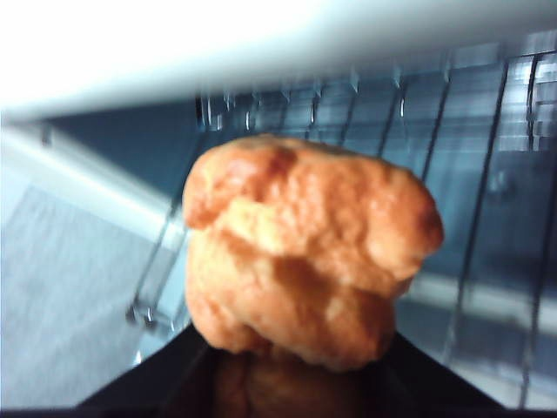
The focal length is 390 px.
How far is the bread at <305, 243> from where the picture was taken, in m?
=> approximately 0.070 m
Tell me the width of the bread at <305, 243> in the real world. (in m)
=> approximately 0.046 m
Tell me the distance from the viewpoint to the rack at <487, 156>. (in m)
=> approximately 0.204 m
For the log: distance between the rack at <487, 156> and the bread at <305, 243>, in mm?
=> approximately 171 mm
